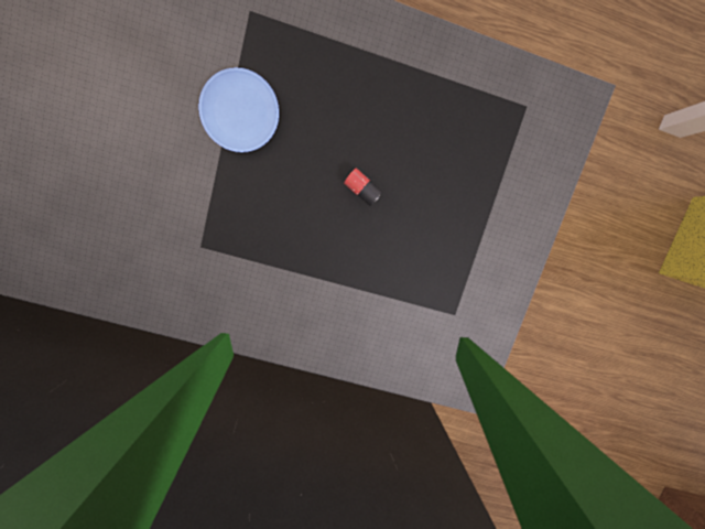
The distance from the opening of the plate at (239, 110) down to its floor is 0.3 inches.
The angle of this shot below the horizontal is 82°.
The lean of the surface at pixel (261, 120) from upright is 88°.
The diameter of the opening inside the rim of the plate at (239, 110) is 4.9 inches.
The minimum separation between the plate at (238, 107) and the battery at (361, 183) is 5.7 inches.
